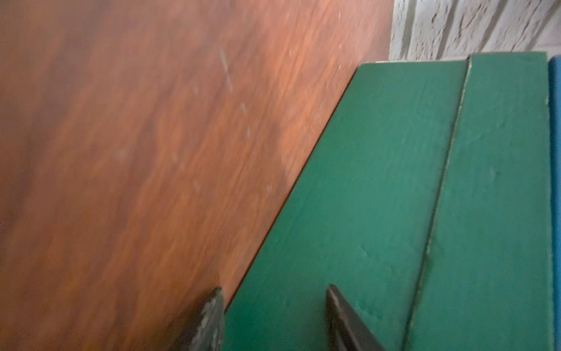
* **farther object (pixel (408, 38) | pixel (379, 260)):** pixel (408, 38)
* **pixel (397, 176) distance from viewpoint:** 11.7 cm
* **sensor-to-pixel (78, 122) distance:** 4.4 cm
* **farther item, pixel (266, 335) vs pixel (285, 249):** pixel (285, 249)
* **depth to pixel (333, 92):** 15.7 cm
